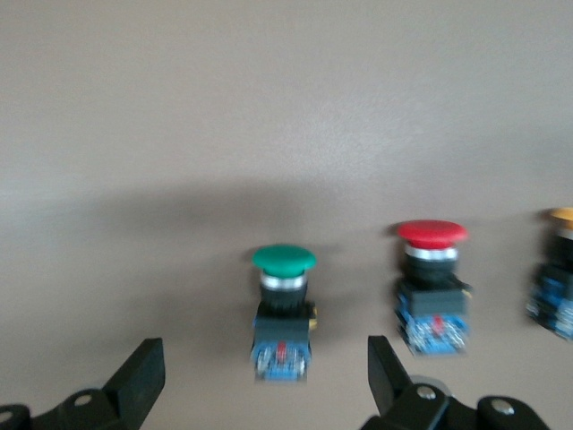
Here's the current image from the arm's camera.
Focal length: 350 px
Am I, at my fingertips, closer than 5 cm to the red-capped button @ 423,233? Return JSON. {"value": false}
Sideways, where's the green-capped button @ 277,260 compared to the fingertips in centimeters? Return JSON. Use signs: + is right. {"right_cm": 0.5}
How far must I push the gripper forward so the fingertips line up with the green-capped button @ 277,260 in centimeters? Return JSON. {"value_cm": 4.1}
